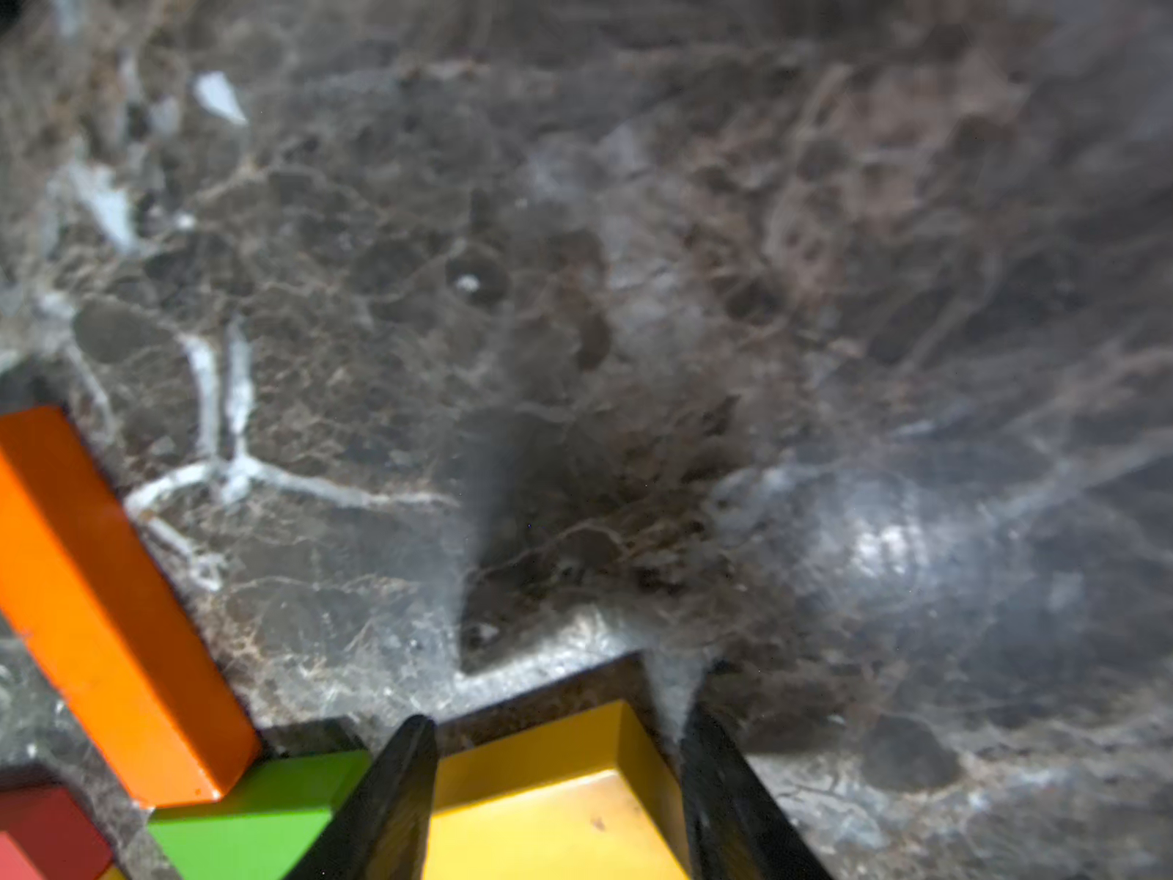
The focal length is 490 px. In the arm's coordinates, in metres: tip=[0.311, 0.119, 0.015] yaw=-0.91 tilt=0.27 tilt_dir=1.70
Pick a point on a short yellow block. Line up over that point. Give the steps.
Short yellow block: pixel (544, 807)
Spot straight below the gripper: (558, 730)
Error right in the picture ~ 0.000 m
Error up in the picture ~ -0.009 m
Picture right, in the arm's axes = (cos(yaw), sin(yaw)) = (cos(-0.91), sin(-0.91)) = (0.614, -0.790)
Picture up, in the arm's axes = (-sin(yaw), cos(yaw)) = (0.790, 0.614)
Move = error right * picture right + error up * picture up = 0.000 * (0.614, -0.790) + (-0.009) * (0.790, 0.614) = (-0.007, -0.006) m
Target = tip + move = (0.311, 0.119) + (-0.007, -0.006) = (0.304, 0.113) m
Length of the move = sqrt((-0.007)**2 + (-0.006)**2) = 0.009 m
Already lined up (within 0.02 m)? 0.009 < 0.02, so yes
